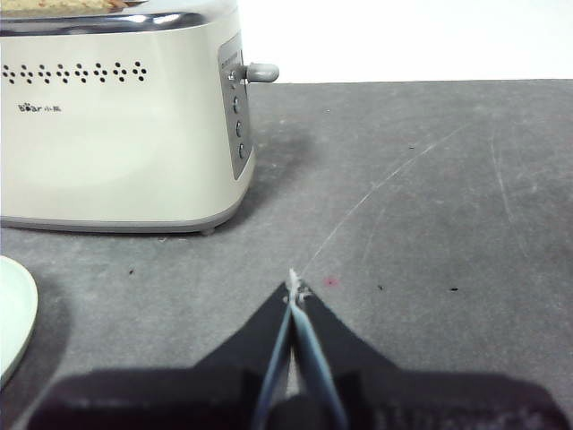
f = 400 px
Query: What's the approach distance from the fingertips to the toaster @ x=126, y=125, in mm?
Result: ~178 mm
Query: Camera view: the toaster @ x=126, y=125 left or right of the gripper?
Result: Left
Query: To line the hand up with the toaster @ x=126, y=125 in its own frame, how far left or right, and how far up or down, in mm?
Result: Left by 119 mm, up by 26 mm
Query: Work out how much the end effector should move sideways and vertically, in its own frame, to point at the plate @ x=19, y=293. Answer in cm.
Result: Left by 19.0 cm, down by 8.0 cm
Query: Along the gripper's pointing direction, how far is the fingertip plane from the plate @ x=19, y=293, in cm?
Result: ~12.7 cm
